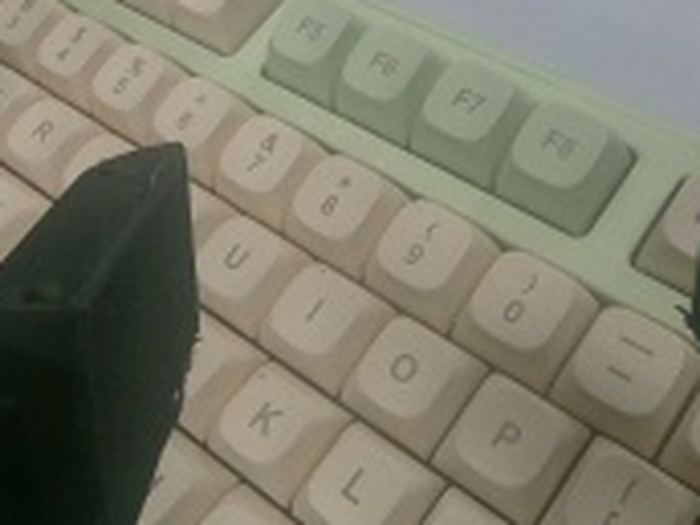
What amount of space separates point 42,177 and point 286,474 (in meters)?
0.08

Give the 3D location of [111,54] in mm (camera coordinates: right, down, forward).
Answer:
(-51, -45, 189)

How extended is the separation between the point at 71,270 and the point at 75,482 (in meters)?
0.02

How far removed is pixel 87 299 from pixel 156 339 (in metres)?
0.02

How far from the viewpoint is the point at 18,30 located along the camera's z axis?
0.20 metres

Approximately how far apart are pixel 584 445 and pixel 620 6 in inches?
4.92

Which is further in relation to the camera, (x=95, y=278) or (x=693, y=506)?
(x=693, y=506)

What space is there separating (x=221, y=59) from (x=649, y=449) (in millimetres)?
116

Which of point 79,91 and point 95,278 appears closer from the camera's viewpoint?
point 95,278

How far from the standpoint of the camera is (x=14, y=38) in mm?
196

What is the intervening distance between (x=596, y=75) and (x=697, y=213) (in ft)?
0.24

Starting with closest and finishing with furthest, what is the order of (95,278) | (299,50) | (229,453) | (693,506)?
1. (95,278)
2. (693,506)
3. (229,453)
4. (299,50)

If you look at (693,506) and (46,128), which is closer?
(693,506)

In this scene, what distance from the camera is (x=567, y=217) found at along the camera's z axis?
14.9cm

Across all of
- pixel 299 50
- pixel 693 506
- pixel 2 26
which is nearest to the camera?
pixel 693 506

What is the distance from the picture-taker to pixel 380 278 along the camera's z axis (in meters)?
0.15

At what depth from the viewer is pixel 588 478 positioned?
0.13m

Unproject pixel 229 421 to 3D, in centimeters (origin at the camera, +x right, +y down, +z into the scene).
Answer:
(-1.9, 2.5, 14.5)

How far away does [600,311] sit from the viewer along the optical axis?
0.14m

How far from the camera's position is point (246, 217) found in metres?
0.16

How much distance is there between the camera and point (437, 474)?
136 millimetres

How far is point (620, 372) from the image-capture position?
131mm

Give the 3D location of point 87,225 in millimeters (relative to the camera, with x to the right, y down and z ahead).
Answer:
(-24, -3, 81)
